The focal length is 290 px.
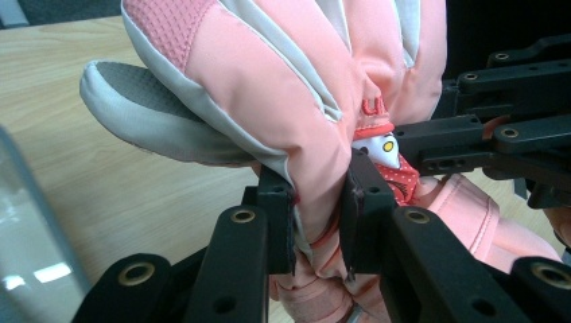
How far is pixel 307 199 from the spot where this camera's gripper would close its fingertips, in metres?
0.028

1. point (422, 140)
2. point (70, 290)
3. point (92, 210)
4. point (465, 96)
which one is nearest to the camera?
point (422, 140)

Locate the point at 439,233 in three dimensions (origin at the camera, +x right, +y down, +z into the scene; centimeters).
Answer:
(3.4, 1.6, 6.4)

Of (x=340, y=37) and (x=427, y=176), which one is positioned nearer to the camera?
(x=340, y=37)

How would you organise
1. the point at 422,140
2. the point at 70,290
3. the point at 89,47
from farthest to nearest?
the point at 89,47 → the point at 70,290 → the point at 422,140

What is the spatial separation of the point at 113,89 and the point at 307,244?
73mm

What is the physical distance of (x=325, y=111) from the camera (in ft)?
0.269

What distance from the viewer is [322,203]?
89mm

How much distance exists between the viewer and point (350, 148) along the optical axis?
90mm

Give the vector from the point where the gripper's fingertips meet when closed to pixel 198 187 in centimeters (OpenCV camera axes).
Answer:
(-9.7, 1.8, 17.9)

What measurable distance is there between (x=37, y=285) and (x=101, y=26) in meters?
0.304

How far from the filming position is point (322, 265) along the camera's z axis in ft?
0.315

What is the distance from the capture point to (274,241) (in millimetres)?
80

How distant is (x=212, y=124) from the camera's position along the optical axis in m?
0.078

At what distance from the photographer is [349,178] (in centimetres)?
8.4

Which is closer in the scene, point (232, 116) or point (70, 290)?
point (232, 116)

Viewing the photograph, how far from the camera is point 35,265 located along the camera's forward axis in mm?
218

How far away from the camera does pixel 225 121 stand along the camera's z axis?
76 millimetres

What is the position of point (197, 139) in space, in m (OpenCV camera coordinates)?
(-0.025, -0.006, 0.084)

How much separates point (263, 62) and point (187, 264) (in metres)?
0.053

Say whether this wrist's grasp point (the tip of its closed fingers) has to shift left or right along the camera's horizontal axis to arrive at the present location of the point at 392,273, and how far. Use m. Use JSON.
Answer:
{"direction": "right", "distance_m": 0.017}

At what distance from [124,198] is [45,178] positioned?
0.220 feet

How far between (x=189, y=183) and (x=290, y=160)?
234mm

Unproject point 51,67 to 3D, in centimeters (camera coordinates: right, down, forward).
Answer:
(-25.1, -10.1, 31.1)

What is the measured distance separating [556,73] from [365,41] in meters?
0.096

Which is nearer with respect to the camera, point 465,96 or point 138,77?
point 138,77

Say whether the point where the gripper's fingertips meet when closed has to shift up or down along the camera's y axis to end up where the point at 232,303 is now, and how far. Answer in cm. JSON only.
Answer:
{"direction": "down", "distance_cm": 1.7}
